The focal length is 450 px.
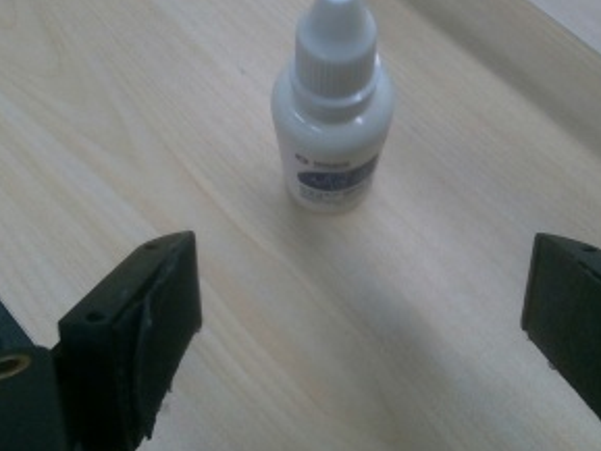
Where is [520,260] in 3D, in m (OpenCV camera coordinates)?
(0.074, 0.012, 0.148)

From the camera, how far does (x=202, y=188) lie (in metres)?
0.158

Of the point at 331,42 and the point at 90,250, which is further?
the point at 90,250

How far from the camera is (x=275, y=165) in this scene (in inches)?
6.29

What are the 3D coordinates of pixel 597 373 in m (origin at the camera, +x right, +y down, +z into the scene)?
(0.050, 0.025, 0.074)

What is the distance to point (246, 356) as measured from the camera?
0.468 feet

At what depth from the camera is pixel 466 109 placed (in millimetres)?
164

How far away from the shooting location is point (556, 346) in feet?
0.282

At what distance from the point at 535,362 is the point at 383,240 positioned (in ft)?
0.202

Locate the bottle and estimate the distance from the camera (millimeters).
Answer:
(331, 107), 100 millimeters

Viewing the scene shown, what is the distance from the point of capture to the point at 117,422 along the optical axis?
2.59 inches

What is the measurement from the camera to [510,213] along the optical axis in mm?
153

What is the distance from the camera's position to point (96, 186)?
0.159 m

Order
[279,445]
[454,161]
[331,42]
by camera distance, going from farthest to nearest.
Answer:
[454,161] > [279,445] > [331,42]

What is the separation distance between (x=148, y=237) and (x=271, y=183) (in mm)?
45

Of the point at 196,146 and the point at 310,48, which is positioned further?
the point at 196,146

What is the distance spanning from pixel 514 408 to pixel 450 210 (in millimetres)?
66

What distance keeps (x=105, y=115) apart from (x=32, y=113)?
0.027 m
